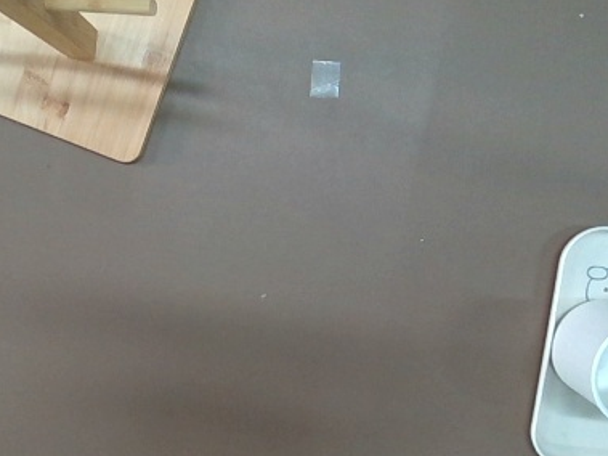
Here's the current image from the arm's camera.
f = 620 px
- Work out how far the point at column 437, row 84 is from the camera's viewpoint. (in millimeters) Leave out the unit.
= 553
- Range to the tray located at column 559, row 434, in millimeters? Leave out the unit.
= 577
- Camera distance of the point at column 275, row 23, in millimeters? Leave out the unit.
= 540
